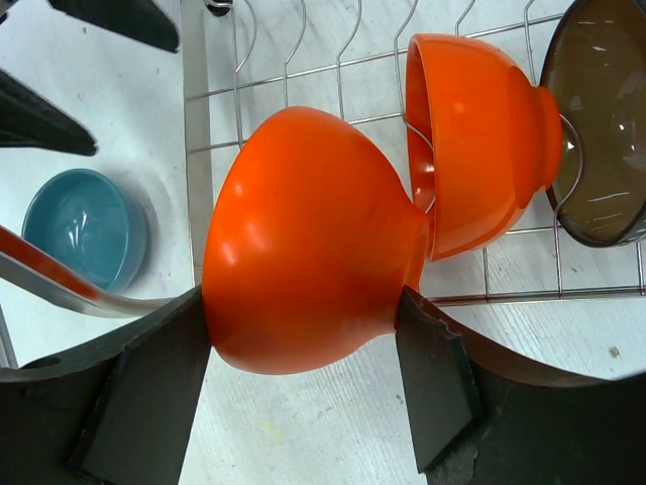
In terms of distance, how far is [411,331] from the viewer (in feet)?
0.389

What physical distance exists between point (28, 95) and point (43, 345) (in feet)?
1.073

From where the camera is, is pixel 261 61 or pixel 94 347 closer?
pixel 94 347

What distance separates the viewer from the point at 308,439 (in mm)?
303

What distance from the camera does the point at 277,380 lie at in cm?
31.3

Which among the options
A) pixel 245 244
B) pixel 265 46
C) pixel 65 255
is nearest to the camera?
pixel 245 244

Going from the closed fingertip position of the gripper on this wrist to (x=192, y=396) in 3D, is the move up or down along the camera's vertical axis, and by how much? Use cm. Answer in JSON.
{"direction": "down", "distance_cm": 2.8}

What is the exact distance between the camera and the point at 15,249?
0.146 metres

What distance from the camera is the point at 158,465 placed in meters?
0.093

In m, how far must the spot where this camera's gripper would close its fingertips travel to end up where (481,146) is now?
0.089

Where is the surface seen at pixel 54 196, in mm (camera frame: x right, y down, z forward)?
(-238, -46, 346)

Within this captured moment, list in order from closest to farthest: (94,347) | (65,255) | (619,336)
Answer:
(94,347) < (619,336) < (65,255)

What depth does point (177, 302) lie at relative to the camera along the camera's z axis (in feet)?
0.391

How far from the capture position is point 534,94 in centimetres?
16.5

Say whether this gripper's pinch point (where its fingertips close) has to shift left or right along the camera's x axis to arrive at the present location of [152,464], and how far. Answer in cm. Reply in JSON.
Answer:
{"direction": "left", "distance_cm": 3.3}

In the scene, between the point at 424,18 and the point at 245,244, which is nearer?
the point at 245,244

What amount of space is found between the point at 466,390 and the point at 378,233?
0.067m

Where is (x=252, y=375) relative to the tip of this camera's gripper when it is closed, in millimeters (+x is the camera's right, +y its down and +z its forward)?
(-51, 86, 170)

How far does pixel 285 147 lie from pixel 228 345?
6.7 centimetres

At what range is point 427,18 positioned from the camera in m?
0.292

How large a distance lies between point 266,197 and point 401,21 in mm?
248

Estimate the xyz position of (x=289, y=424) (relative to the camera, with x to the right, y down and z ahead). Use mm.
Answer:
(-27, 138, 308)

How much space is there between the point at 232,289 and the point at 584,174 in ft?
0.649

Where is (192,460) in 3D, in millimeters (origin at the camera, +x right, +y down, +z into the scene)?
(-111, 179, 331)

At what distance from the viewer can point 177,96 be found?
0.354 metres

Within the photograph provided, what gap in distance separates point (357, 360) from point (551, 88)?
214 mm

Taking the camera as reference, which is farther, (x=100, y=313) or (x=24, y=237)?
(x=24, y=237)
